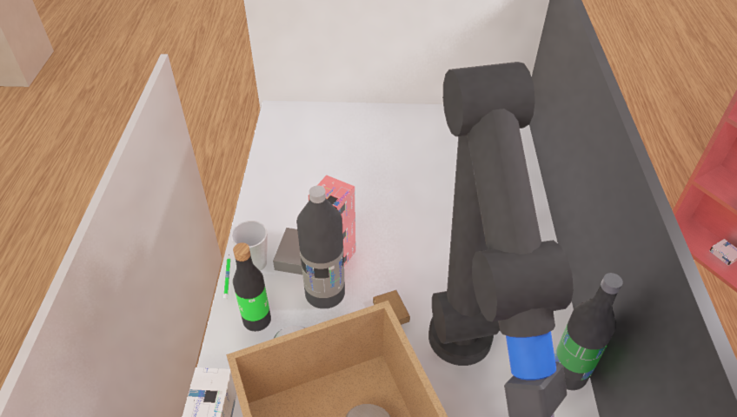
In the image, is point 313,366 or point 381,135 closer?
point 313,366

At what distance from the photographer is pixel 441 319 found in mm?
1171

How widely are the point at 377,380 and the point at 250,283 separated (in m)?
0.310

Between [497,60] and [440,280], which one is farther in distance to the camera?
[497,60]

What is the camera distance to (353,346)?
116.3cm

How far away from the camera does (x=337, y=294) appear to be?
1.295 meters

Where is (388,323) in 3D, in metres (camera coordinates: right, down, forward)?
(0.036, 0.210, 1.119)

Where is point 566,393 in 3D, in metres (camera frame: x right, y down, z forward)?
(0.286, 0.268, 0.887)

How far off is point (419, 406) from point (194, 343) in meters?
1.206

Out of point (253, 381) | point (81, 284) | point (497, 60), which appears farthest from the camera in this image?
point (497, 60)

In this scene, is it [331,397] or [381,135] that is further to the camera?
[381,135]

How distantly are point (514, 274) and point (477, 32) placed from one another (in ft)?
3.292

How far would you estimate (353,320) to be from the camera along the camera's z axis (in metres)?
1.100

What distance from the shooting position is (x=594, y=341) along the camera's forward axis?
3.477 ft

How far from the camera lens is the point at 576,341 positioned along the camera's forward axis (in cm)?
108.3

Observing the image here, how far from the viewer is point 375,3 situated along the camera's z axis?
1.587 meters

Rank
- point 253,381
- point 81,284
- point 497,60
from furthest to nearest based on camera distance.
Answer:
1. point 497,60
2. point 81,284
3. point 253,381

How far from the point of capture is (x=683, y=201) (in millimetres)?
2359

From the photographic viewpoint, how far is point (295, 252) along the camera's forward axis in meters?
1.374

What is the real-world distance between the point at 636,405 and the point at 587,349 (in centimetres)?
12.4

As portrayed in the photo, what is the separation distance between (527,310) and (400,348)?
1.065 feet

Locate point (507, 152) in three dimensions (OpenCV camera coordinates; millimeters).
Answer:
(194, -78, 859)

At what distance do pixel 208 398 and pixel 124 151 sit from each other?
0.673 metres
